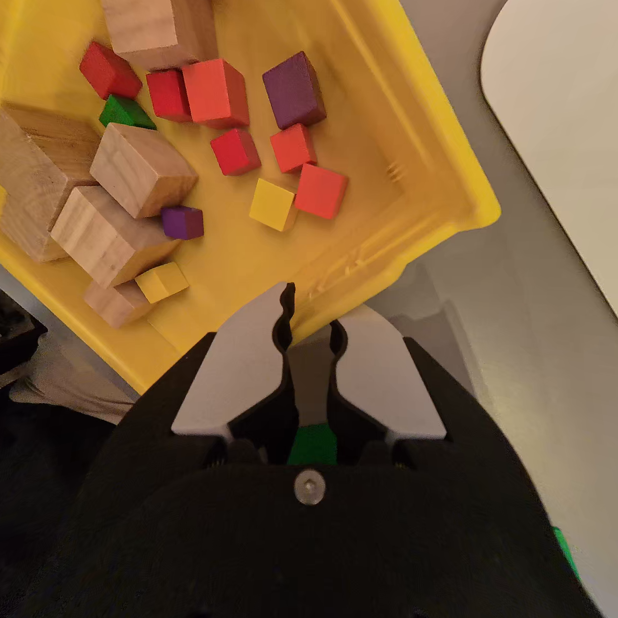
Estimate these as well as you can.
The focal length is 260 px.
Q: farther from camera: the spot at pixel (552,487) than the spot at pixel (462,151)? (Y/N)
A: Y
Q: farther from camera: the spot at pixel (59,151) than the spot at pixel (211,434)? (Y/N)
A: Y
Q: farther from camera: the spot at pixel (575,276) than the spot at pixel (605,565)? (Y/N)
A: N
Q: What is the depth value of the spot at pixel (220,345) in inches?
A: Relative to the camera, the spot at pixel (220,345) sits at a depth of 3.4 in.
